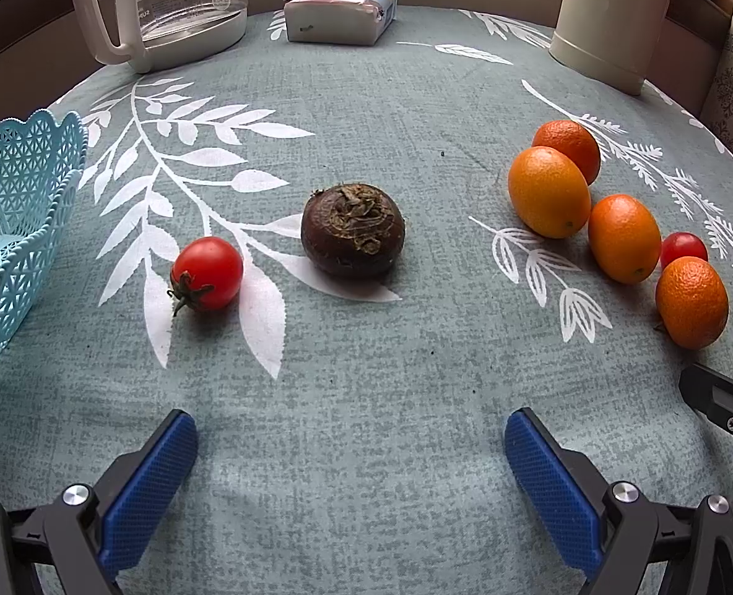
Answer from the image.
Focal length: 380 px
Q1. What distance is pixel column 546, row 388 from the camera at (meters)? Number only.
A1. 0.117

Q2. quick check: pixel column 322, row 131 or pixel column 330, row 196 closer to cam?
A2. pixel column 330, row 196

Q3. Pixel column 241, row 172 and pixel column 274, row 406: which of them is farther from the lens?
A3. pixel column 241, row 172

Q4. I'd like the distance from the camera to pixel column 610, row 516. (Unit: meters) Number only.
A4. 0.059

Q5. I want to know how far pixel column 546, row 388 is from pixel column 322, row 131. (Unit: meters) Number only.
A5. 0.177

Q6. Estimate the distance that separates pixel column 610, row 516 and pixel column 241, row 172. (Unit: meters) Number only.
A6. 0.201

